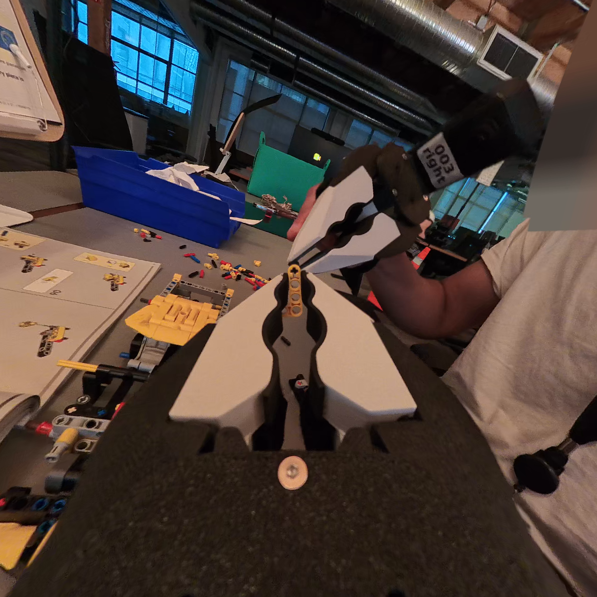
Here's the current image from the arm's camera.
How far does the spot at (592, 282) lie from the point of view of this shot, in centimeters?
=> Around 25.2 cm.
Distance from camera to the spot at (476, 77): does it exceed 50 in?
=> Yep.
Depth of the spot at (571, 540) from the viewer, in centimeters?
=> Around 20.7 cm.
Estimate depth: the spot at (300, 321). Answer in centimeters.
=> Around 40.2 cm.
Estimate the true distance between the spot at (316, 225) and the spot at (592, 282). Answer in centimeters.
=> Around 29.7 cm.
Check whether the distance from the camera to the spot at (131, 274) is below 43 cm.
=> Yep.
